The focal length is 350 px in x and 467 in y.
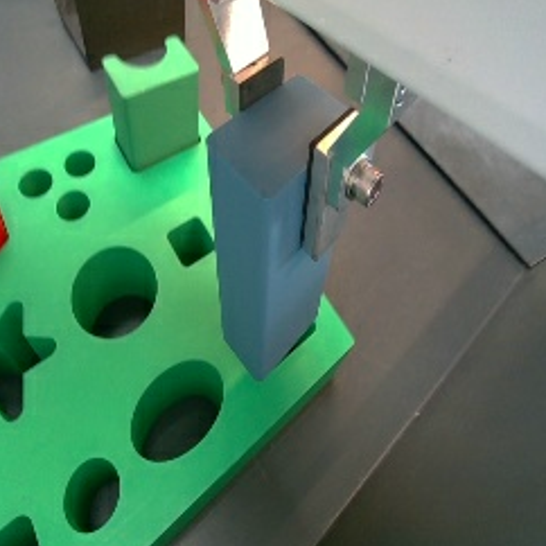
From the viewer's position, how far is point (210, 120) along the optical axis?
0.383 metres

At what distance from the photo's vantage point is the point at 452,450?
21.6 cm

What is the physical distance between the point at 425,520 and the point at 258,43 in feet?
0.624

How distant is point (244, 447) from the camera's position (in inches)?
7.84

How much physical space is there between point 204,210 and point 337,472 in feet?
0.565

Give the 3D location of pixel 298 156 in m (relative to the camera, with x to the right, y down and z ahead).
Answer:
(0.009, -0.029, 0.119)

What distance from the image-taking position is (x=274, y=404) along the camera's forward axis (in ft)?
0.697

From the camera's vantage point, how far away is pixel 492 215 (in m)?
0.384

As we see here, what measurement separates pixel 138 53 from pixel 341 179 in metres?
0.387

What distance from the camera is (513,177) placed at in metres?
0.378

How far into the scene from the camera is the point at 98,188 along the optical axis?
0.256 m

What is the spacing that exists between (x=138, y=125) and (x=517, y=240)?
37.6 cm

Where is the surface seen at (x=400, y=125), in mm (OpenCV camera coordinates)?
(155, -135, 432)

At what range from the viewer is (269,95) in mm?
133

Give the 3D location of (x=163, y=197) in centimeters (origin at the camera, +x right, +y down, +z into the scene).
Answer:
(-8.2, -4.3, 26.3)

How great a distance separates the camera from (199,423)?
248 mm

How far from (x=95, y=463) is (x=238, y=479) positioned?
9.1cm

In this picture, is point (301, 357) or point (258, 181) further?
point (301, 357)

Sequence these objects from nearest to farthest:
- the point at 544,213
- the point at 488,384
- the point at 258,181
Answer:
the point at 258,181
the point at 488,384
the point at 544,213

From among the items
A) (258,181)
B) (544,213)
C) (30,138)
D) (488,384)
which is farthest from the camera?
(544,213)

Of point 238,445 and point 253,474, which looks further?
point 253,474

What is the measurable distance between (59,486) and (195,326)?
0.311 ft
